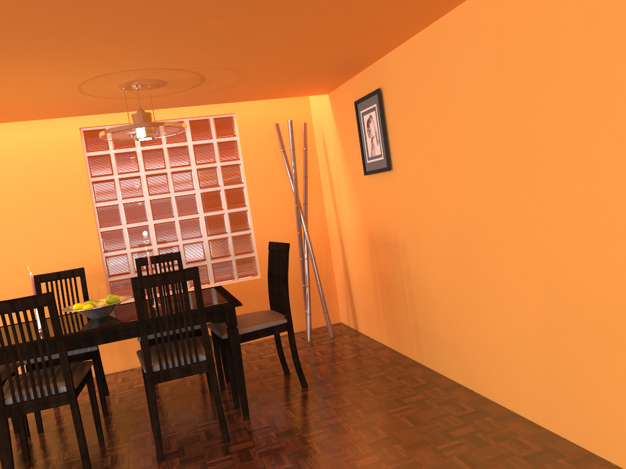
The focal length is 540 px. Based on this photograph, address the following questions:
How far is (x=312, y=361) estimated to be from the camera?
11.2 ft

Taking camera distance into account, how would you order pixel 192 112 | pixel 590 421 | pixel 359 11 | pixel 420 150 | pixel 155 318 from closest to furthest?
pixel 590 421 → pixel 359 11 → pixel 155 318 → pixel 420 150 → pixel 192 112

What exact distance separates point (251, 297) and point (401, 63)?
83.1 inches

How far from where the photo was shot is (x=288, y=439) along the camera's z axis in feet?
7.70

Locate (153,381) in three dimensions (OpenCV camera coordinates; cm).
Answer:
(-69, 63, 233)

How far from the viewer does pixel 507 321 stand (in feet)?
7.38

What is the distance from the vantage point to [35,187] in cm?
363

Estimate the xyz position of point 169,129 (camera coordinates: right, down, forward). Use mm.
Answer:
(-733, -537, 2758)

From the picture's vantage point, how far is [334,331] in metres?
4.05

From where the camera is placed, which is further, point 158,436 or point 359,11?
point 158,436

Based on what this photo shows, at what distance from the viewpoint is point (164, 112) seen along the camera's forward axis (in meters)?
3.87

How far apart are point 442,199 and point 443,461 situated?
1167 mm

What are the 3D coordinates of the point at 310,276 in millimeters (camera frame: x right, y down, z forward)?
(-21, 331, 4225)

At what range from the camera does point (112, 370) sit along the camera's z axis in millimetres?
3809

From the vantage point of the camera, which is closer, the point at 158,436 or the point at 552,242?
the point at 552,242

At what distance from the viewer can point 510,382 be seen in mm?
2293

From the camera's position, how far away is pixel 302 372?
295cm

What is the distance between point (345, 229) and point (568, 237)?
2148 mm

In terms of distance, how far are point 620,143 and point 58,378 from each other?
7.51 feet

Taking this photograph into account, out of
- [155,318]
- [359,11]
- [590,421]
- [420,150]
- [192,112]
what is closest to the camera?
[590,421]

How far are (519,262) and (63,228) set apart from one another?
296 centimetres

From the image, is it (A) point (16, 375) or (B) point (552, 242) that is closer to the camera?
(B) point (552, 242)

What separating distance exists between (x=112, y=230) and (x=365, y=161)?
1.83 meters
